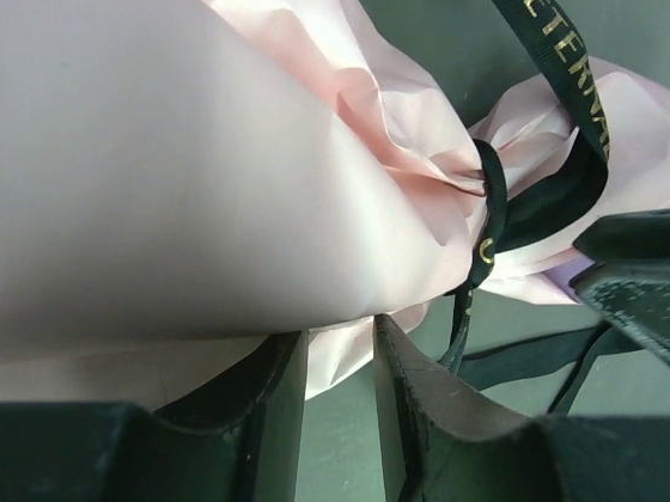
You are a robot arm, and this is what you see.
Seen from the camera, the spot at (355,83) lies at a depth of 10.0cm.
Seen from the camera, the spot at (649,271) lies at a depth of 11.1cm.
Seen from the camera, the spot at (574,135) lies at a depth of 15.8cm.
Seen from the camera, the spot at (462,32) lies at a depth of 18.5cm.
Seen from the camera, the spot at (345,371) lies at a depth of 16.3cm.
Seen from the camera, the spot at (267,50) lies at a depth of 9.0cm.
